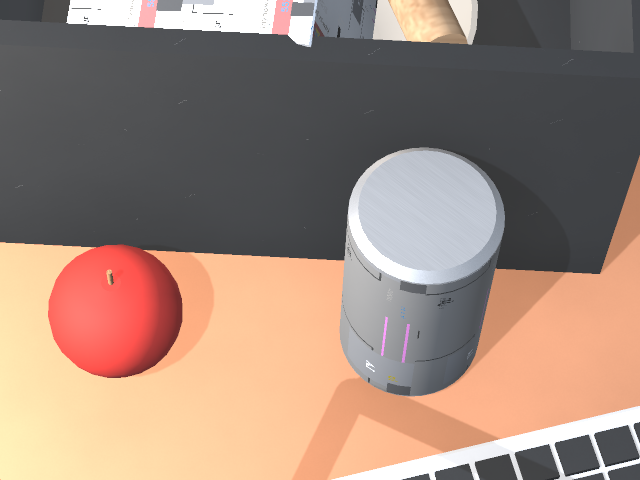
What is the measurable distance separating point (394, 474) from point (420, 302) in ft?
0.319

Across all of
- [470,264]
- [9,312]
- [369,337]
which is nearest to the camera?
[470,264]

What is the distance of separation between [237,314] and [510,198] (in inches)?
5.68

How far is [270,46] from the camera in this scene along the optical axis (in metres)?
0.753

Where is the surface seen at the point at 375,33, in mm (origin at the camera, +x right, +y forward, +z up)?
(29, 955, 107)

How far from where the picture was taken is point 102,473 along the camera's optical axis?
843 millimetres

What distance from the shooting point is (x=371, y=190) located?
77.7 centimetres

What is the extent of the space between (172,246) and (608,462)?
23.2cm

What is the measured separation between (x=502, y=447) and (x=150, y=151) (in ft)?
0.682

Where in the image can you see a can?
(418, 269)

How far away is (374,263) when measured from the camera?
764mm

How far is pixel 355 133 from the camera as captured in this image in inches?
31.35

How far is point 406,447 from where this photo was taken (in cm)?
85.2

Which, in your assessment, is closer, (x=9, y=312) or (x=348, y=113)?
(x=348, y=113)

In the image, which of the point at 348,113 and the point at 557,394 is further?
the point at 557,394

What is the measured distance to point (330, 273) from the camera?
2.936 ft

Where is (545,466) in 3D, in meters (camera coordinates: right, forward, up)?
(0.102, 0.831, -0.102)

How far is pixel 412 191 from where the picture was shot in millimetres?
777
